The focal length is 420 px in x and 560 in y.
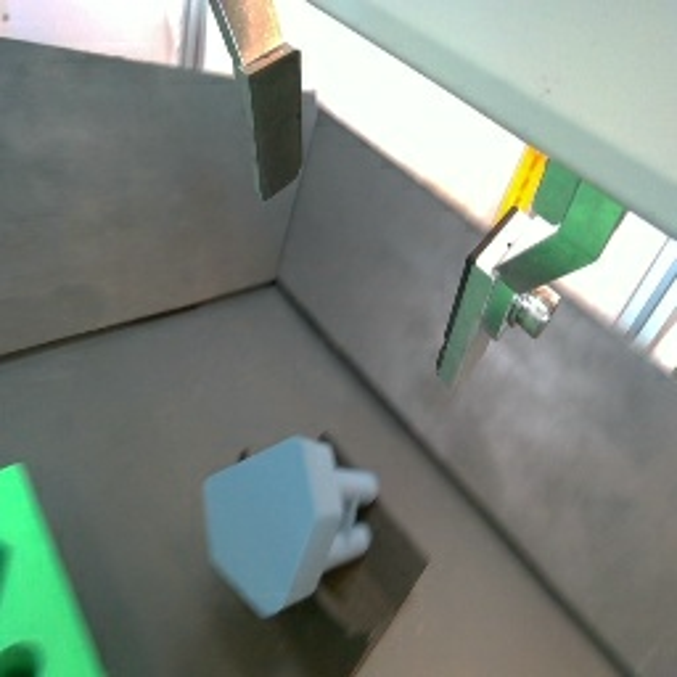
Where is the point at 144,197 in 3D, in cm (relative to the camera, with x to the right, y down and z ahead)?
(-19.9, -11.6, 44.0)

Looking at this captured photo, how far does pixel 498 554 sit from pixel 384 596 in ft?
0.46

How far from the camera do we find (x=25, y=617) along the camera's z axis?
205 mm

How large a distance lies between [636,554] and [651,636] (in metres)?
0.05

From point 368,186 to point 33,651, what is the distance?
0.49 meters

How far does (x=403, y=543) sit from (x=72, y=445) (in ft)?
0.89

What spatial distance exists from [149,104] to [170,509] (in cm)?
32.7

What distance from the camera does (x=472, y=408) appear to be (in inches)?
17.73

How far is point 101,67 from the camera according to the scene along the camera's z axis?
1.365 feet

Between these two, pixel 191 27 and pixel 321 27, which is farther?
pixel 191 27

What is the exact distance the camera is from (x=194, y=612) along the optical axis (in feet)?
0.92

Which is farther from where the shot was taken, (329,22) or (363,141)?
(329,22)

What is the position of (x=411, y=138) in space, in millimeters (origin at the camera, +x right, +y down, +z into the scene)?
(125, -235, 639)

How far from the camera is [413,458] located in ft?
1.46

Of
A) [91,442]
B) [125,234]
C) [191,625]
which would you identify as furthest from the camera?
[125,234]

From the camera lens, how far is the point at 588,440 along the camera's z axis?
1.357ft

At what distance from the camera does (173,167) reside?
1.523 feet

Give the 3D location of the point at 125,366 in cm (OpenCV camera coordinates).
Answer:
(-19.7, 1.8, 39.5)

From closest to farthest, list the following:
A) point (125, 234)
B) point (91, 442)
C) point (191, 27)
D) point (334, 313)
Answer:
point (91, 442), point (125, 234), point (334, 313), point (191, 27)

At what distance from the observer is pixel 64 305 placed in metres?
0.38

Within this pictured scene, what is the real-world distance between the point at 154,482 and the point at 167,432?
41mm

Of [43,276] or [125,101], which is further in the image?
[125,101]

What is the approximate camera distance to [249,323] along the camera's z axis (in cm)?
50.0
